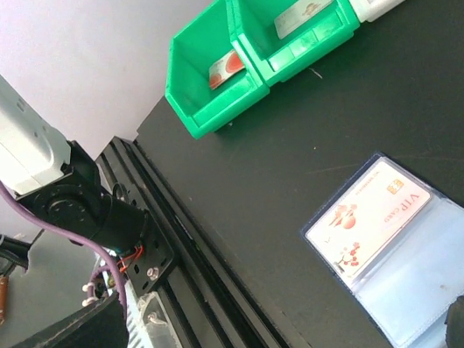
Which side of the pale card at (383, 199) is its near side to the gripper, left or right, as the camera sees it?
=> Left
Were the photo reflected across its vertical midline, where would the pale card at (383, 199) end up, left or right?
=> Left
